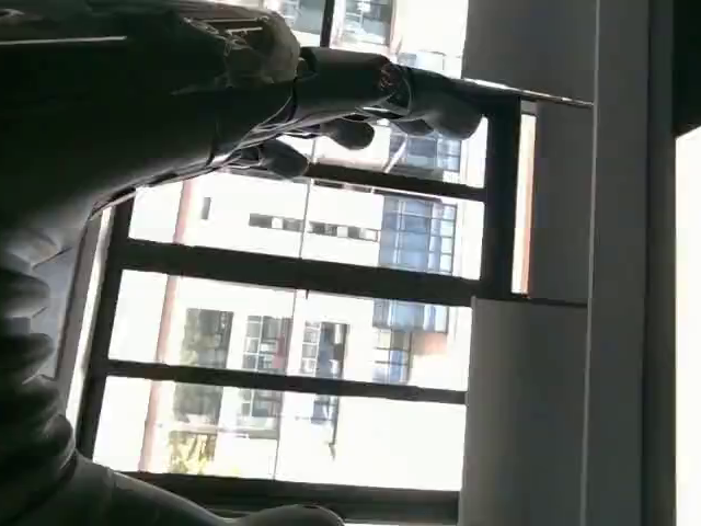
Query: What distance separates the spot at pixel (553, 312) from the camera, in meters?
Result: About 2.207 m.
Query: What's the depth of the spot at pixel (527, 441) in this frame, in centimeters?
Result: Maybe 206.7 cm.
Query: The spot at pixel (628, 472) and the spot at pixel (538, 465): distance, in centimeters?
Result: I get 38.3 cm.
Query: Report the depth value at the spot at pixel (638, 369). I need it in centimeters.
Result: Around 206.9 cm.
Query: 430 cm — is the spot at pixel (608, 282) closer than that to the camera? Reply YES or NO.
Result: YES
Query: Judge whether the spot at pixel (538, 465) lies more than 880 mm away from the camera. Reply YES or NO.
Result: YES
